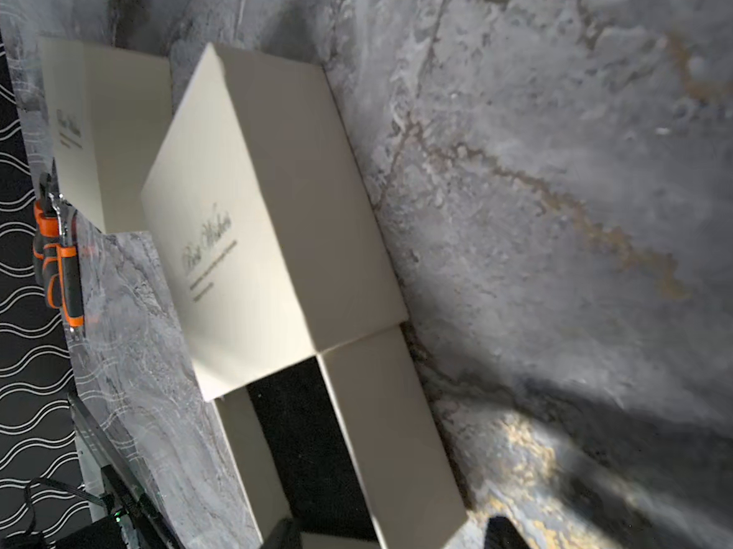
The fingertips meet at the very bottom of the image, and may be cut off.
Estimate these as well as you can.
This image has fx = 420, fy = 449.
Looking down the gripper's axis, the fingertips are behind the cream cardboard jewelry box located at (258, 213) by 0.04 m.
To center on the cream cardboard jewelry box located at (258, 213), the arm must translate left.
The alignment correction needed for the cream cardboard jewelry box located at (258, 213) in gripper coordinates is 0.04 m left and 0.06 m up.
